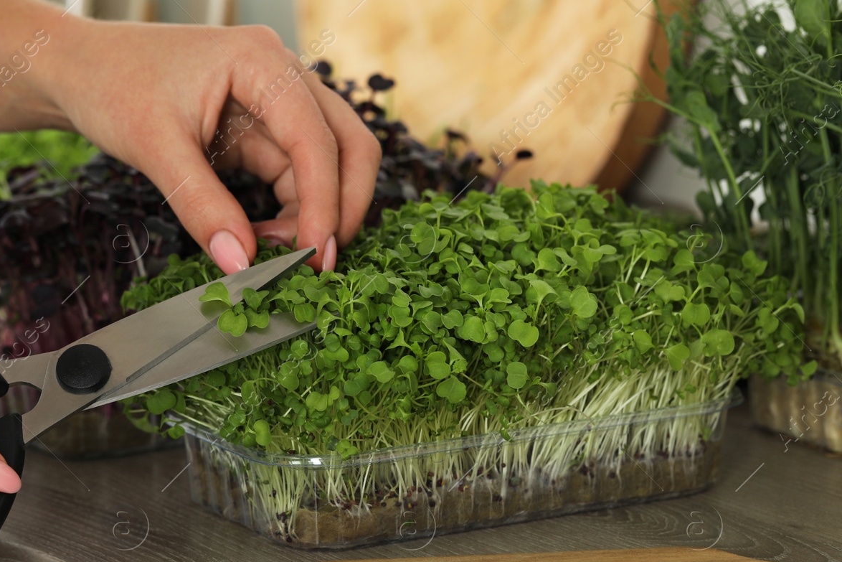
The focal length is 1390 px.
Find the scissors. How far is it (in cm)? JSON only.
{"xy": [62, 395], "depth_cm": 44.0}
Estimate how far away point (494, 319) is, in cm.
43.3
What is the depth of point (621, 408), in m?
0.49
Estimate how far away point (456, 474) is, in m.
0.46
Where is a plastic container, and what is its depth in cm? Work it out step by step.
Location: (457, 476)
Opposite edges: (196, 499), (719, 453)
Size in the image = sqrt((719 - 196)^2 + (499 - 453)^2) = 525 px
Physical size: about 17.7 cm
Depth = focal length * physical size / size in the image = 1390 * 17.7 / 525 = 46.9 cm
